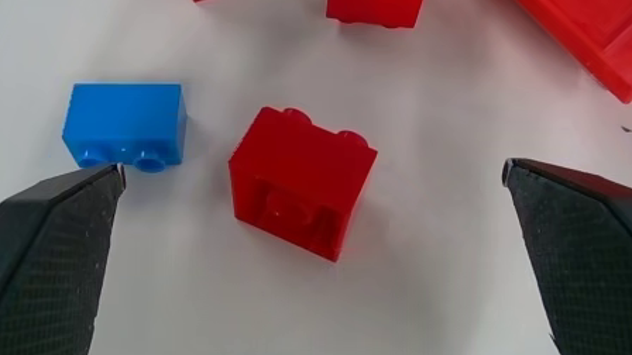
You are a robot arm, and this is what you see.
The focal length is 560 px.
Edge to edge, how wide is the red block located at (296, 173)? Measure in millimeters. Number only.
Answer:
32
